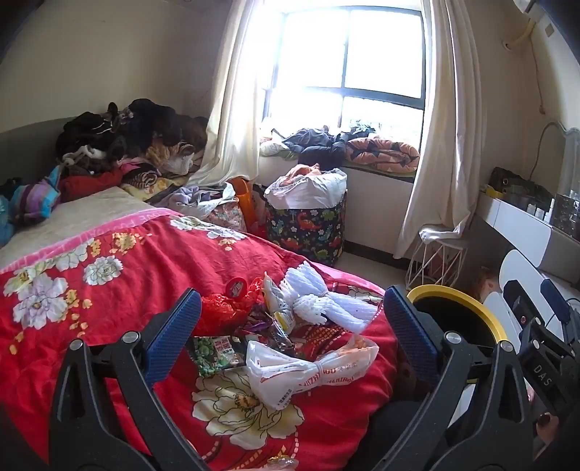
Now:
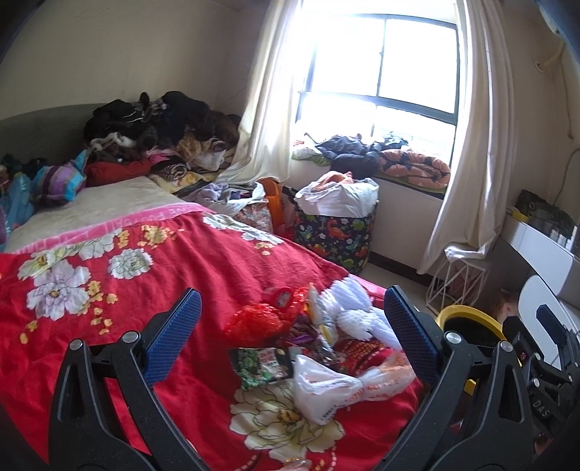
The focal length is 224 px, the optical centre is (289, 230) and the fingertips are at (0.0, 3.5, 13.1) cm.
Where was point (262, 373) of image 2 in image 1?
[219, 361]
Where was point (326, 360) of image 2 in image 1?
[281, 346]
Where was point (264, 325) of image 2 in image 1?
[216, 314]
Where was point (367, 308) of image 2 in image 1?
[322, 293]
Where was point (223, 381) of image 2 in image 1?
[182, 369]
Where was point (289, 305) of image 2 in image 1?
[243, 295]
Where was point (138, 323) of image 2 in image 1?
[110, 324]
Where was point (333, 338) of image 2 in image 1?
[289, 324]
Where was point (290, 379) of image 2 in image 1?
[249, 366]
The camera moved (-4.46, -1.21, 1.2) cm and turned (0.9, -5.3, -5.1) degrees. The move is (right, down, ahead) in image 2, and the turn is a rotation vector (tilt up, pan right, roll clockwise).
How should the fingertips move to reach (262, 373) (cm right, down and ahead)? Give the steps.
Same point in image 1: (219, 361)
Lens distortion: too large to triangulate
Depth by eye ~ 20.9 cm
Right of the camera ~ -3.0 cm
Down from the camera ~ 15.8 cm
From the fingertips = (right, down, depth) - fingertips = (-3.0, 15.8, 20.9) - (0.0, 3.5, 13.1) = (-3.0, 12.3, 7.8) cm
Would the fingertips close on that exact spot? no
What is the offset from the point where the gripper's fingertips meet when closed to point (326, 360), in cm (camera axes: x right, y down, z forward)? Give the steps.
Same point in image 1: (281, 346)
Lens distortion: too large to triangulate
Depth by eye ~ 23.6 cm
Right of the camera ~ 4.4 cm
Down from the camera ~ 15.8 cm
From the fingertips = (right, down, depth) - fingertips = (4.4, 15.8, 23.6) - (0.0, 3.5, 13.1) = (4.4, 12.3, 10.5) cm
Would the fingertips close on that exact spot? no
